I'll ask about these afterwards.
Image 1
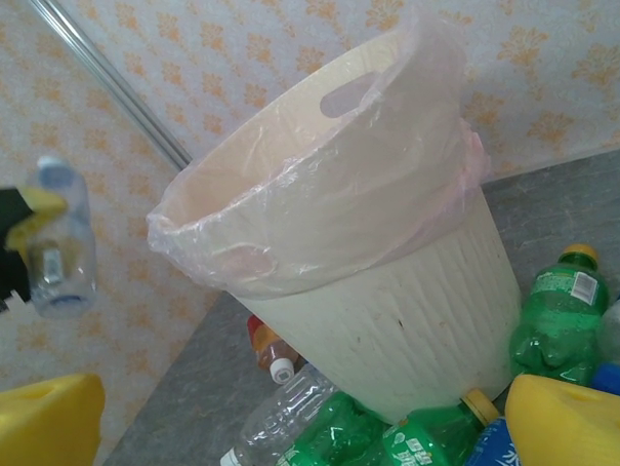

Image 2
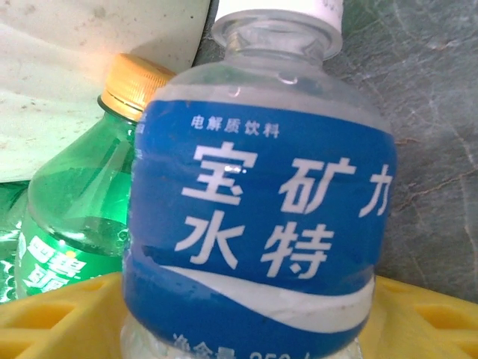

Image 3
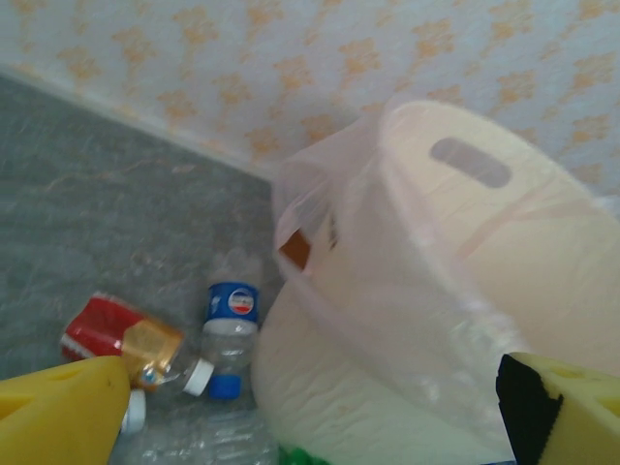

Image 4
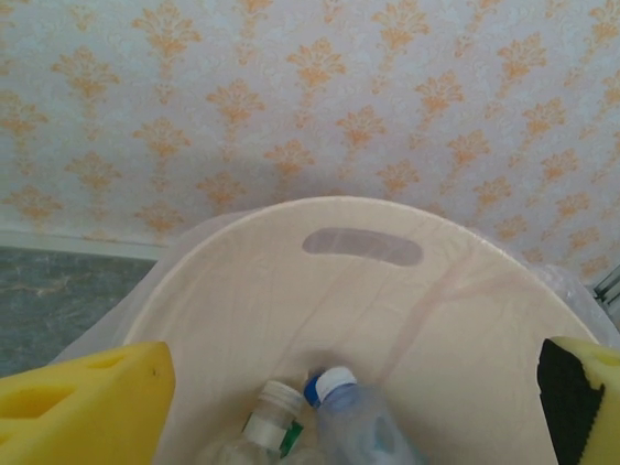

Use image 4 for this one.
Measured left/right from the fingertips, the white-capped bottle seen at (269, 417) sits 7 centimeters left.
